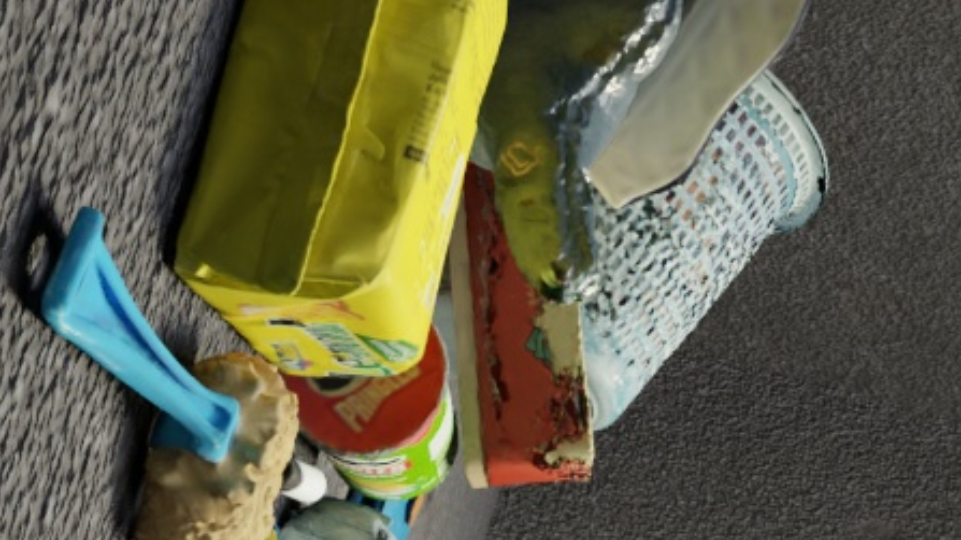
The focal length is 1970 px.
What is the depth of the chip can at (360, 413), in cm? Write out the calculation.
Edge pixels: (304, 435), (454, 391)
Real size parallel to the image plane ≈ 7.2 cm
Size in pixels = sqrt((454 - 304)^2 + (435 - 391)^2) = 156 px
Distance from the camera = focal length * real size / size in pixels = 1970 * 7.2 / 156 = 90.9 cm
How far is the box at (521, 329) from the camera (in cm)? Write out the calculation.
Edge pixels: (478, 166), (507, 487)
Real size parallel to the image plane ≈ 16.4 cm
Size in pixels = sqrt((507 - 478)^2 + (487 - 166)^2) = 322 px
Distance from the camera = focal length * real size / size in pixels = 1970 * 16.4 / 322 = 100.3 cm
